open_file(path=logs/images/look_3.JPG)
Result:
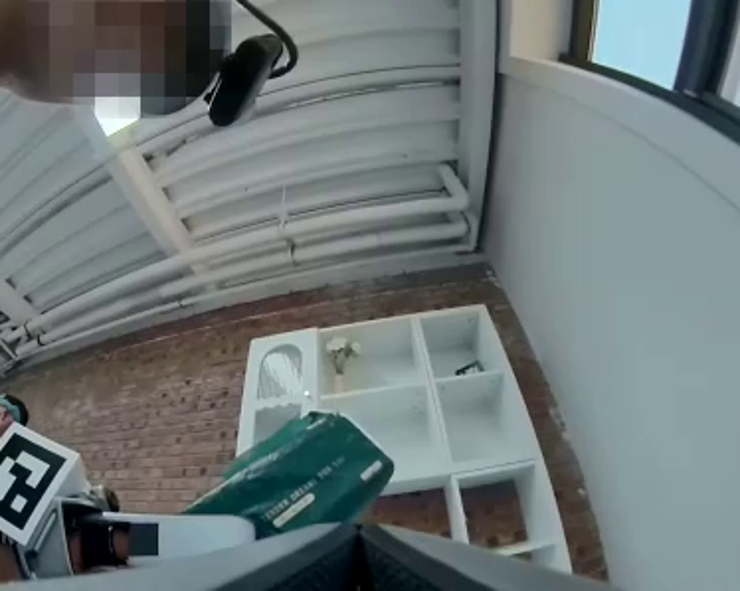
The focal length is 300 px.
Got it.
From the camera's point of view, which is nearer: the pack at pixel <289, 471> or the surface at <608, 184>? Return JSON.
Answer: {"result": "pack at pixel <289, 471>"}
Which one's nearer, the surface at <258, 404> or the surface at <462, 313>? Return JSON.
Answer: {"result": "surface at <258, 404>"}
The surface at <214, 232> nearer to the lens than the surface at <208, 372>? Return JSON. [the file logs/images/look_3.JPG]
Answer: {"result": false}
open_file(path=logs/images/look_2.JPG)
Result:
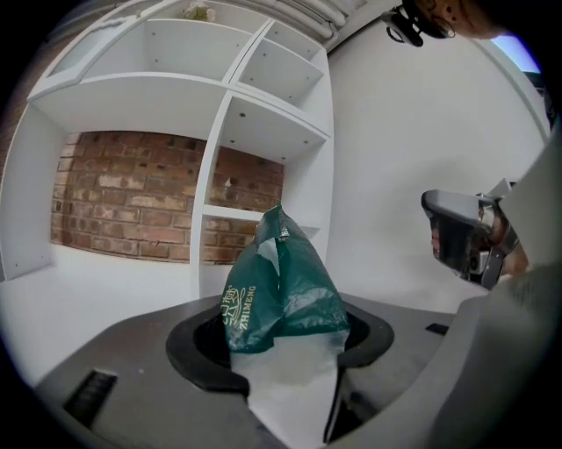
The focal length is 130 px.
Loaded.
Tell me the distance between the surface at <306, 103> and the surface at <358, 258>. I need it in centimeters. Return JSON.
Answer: {"result_cm": 70.2}
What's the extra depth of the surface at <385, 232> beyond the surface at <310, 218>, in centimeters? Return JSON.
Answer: {"result_cm": 9.6}
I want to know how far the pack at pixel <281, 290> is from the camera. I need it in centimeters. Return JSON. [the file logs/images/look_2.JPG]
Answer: {"result_cm": 8.0}
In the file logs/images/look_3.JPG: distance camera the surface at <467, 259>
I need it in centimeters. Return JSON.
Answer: {"result_cm": 198.2}
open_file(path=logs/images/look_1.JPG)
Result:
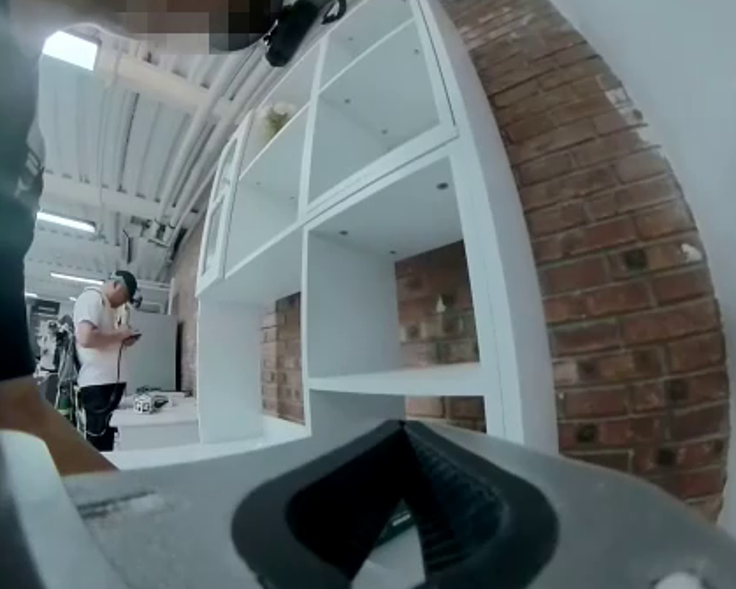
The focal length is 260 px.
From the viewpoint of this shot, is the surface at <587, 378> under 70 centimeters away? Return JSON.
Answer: {"result": true}
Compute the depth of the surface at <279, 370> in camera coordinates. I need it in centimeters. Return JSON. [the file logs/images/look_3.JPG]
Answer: {"result_cm": 114.1}
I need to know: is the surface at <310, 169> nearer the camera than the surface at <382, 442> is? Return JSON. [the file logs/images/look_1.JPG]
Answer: {"result": false}
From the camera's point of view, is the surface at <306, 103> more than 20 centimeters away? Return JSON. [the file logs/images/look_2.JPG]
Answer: {"result": true}
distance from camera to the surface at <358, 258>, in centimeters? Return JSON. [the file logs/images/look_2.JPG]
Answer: {"result_cm": 55.2}
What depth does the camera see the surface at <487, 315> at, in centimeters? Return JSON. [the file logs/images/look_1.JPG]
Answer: {"result_cm": 20.8}
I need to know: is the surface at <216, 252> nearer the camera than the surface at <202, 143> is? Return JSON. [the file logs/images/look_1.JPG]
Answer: {"result": true}
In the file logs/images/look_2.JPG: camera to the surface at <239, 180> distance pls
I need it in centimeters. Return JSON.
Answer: {"result_cm": 52.4}
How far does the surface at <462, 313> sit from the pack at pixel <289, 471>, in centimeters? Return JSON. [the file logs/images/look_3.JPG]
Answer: {"result_cm": 115.8}
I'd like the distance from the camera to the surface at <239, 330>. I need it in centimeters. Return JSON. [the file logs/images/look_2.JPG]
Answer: {"result_cm": 6.2}
